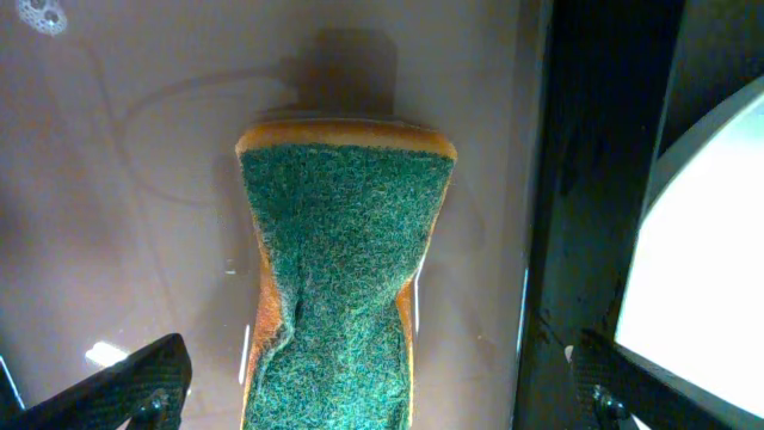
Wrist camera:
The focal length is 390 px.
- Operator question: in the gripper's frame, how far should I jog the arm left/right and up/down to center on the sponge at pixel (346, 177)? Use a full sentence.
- To line the gripper up with the sponge at pixel (346, 177) in its own frame, it should move 0.3 inches to the left and 1.6 inches up.
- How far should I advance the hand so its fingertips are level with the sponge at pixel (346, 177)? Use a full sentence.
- The sponge at pixel (346, 177) lies ahead of the gripper tips, along the gripper axis, by 0.7 inches.
